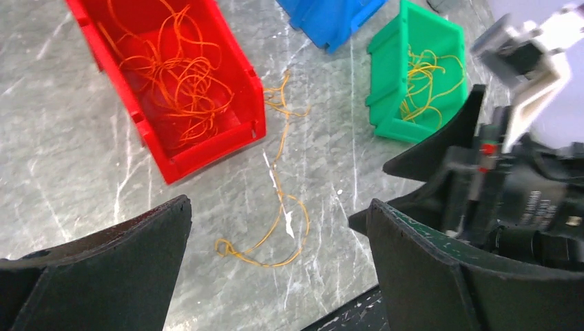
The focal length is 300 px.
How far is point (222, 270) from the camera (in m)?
0.324
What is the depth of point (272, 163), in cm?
36.9
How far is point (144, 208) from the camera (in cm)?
30.4
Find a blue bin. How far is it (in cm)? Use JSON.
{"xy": [329, 20], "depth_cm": 37.3}
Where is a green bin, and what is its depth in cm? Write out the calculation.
Position in the image: (419, 30)
Endpoints: (371, 70), (465, 72)
Apparent size = sqrt((465 - 371)**2 + (72 - 70)**2) = 94 px
True size ~ 13.2 cm
Distance from the camera = focal length * true size / apparent size = 300 * 13.2 / 94 = 42.1 cm
